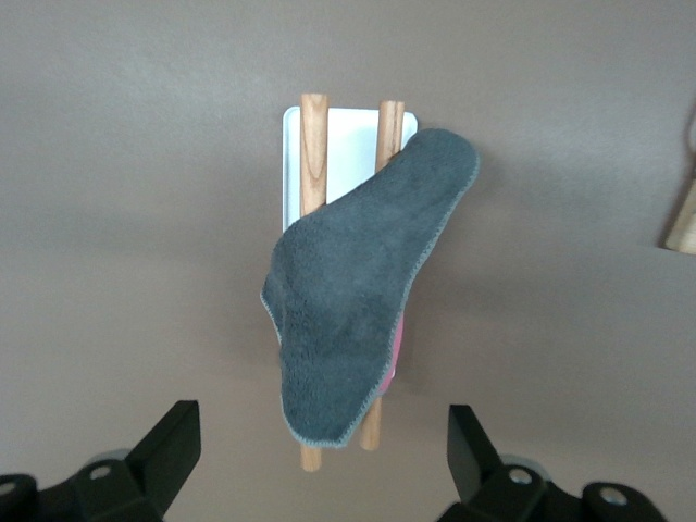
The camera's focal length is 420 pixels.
is point (32, 424) behind point (223, 165) depth-wise
Answer yes or no. Yes
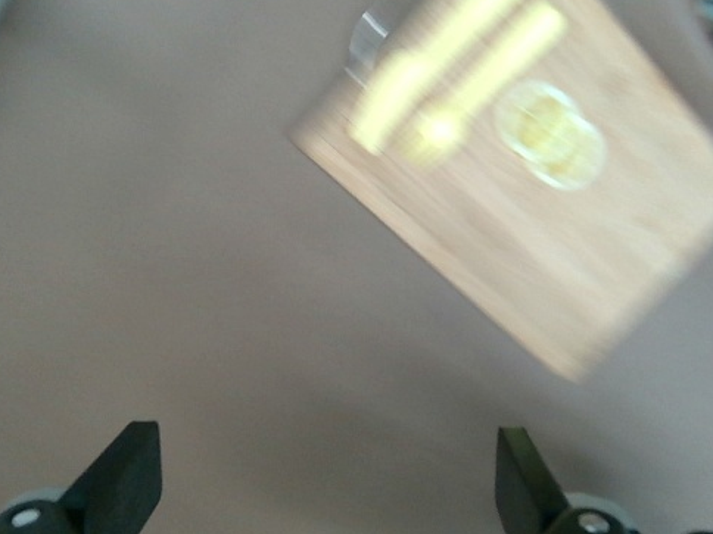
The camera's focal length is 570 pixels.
is point (290, 22) behind point (445, 247) depth-wise
Answer yes or no. No
